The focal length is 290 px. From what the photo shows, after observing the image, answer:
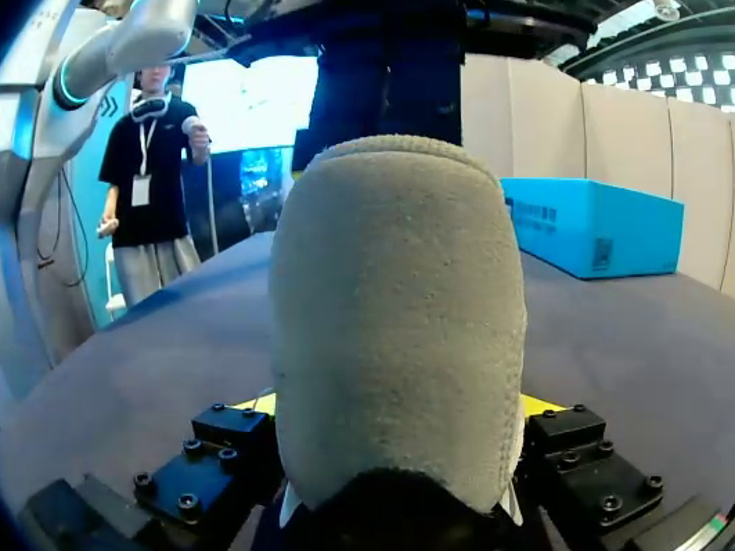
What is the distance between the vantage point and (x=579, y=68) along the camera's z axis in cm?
281.0

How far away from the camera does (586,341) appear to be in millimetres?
189

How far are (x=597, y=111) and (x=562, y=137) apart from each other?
0.46 m

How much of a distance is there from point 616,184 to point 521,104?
37.48 inches

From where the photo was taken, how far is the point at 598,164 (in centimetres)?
156.4

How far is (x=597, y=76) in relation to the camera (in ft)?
8.41

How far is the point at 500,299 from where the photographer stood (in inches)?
2.10

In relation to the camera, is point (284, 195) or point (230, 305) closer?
point (230, 305)

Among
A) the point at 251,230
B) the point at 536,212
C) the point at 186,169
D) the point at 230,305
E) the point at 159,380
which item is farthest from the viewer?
the point at 251,230

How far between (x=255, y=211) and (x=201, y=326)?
2008mm

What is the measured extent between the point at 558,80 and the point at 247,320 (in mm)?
2376

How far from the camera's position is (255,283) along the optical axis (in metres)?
0.39

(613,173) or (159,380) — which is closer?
(159,380)

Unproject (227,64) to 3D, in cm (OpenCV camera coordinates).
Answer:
(-92.0, -131.4, 131.6)

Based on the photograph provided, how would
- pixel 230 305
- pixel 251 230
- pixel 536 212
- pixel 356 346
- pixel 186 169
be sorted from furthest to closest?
1. pixel 251 230
2. pixel 186 169
3. pixel 536 212
4. pixel 230 305
5. pixel 356 346

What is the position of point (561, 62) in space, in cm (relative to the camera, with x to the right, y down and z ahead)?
(299.7, -355.8, 299.4)

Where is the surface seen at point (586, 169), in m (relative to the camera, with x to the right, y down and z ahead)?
(1.653, -0.849, 1.672)

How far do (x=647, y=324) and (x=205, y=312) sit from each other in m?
0.48

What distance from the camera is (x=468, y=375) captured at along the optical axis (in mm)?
50

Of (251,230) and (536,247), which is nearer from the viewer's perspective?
(536,247)

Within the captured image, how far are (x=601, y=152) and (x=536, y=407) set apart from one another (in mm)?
2407

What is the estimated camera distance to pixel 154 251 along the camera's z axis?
38.77 inches

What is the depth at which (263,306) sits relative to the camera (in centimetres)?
30.9
